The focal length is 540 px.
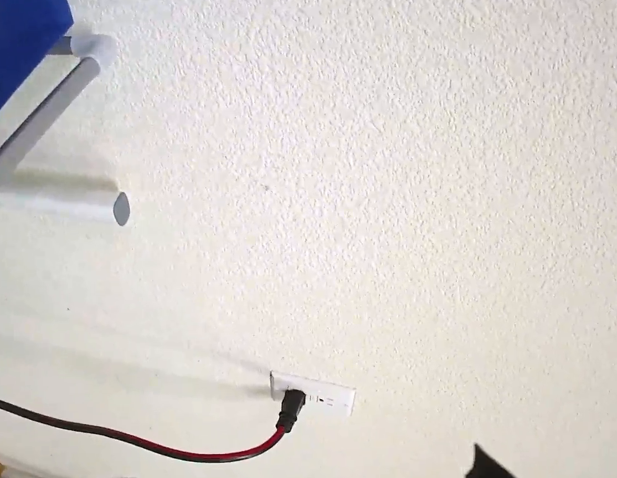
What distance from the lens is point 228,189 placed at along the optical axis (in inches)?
19.54

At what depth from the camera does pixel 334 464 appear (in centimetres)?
83.0

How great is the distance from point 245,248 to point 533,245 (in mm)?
267

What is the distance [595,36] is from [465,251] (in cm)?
20.0

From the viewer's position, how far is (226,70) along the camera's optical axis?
16.54 inches

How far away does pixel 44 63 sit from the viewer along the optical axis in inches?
16.96

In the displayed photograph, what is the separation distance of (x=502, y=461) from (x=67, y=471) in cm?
104.3

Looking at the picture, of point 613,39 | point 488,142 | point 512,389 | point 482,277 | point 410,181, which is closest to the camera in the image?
point 613,39

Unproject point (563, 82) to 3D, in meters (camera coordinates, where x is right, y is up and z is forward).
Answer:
(0.170, 0.108, 0.367)

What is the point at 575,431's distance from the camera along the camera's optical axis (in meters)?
0.614

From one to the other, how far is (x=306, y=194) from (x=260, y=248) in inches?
3.44

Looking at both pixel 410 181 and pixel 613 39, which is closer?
pixel 613 39

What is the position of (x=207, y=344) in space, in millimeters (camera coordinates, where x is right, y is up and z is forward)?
(-129, -127, 672)

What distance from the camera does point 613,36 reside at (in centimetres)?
33.8

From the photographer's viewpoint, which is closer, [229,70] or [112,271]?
[229,70]

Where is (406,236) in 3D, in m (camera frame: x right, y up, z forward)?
(0.087, 0.006, 0.485)

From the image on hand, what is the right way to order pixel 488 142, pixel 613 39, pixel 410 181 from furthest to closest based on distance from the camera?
pixel 410 181 → pixel 488 142 → pixel 613 39

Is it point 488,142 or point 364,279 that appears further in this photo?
point 364,279

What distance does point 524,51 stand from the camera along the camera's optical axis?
0.360 meters

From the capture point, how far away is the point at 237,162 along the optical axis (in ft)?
1.557

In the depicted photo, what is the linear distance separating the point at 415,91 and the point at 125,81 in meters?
0.227

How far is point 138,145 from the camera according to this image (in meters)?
0.487

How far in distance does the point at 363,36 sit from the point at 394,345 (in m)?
0.332
